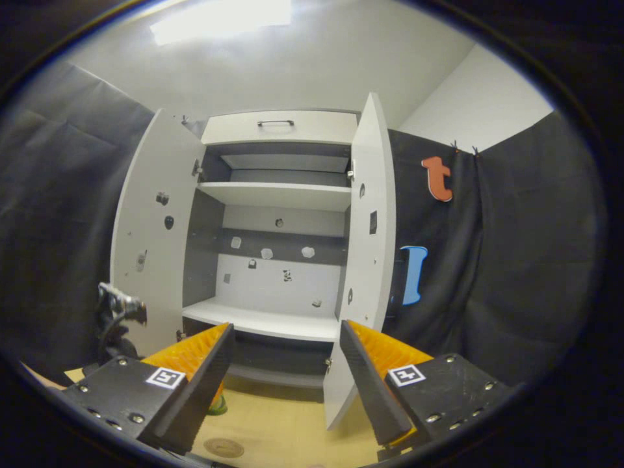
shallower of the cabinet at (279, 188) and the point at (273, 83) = cabinet at (279, 188)
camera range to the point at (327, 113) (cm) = 59
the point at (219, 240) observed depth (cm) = 81
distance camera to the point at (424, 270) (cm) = 90
